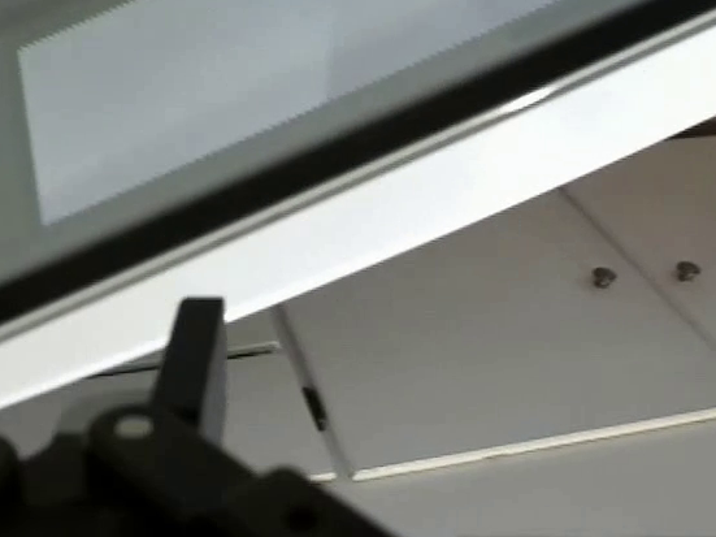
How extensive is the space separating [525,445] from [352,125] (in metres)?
0.767

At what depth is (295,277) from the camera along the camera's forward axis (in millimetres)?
297

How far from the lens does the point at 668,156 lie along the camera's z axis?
1598 mm

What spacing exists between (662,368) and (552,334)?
12.7 centimetres

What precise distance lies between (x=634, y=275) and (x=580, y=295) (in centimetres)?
9.9

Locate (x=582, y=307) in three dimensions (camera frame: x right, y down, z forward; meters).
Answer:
(0.280, 0.048, 1.221)

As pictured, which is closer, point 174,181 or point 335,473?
point 174,181

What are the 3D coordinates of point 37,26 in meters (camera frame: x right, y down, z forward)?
(-0.150, -0.113, 0.431)

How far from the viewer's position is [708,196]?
149.5cm

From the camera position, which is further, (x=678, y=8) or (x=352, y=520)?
(x=678, y=8)

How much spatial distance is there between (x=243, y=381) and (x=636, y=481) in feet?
1.377

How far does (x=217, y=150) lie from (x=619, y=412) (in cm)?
84.1

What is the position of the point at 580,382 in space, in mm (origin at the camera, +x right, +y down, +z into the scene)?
(249, 128, 1101)

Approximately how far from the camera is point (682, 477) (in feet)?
3.301

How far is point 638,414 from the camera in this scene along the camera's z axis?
106.5 cm

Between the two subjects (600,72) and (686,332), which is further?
(686,332)

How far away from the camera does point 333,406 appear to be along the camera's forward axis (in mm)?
1030

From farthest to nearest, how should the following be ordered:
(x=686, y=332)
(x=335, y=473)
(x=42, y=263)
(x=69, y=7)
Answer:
1. (x=686, y=332)
2. (x=335, y=473)
3. (x=69, y=7)
4. (x=42, y=263)

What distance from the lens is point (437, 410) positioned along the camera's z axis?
40.98 inches

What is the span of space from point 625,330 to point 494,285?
0.554 ft

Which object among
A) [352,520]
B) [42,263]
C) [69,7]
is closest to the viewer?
[352,520]

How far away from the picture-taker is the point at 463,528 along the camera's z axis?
0.922 meters

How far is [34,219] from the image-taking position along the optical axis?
0.310 metres
